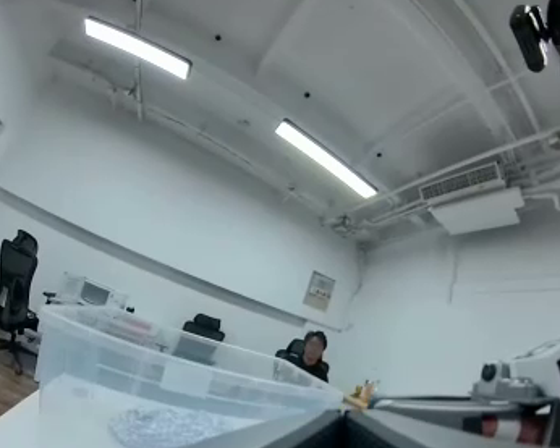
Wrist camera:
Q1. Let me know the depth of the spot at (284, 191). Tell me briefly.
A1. 3.73 m.

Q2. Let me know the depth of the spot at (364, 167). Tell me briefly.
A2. 2.93 m.

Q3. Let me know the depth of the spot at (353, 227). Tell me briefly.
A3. 3.66 m.

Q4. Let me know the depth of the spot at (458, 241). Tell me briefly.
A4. 2.58 m.

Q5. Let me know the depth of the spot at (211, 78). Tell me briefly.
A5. 2.43 m.

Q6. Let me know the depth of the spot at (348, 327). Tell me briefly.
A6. 3.48 m.

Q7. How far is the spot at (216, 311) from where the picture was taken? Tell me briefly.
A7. Approximately 3.07 m.

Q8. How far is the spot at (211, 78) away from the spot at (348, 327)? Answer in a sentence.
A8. That's roughly 3.70 m.

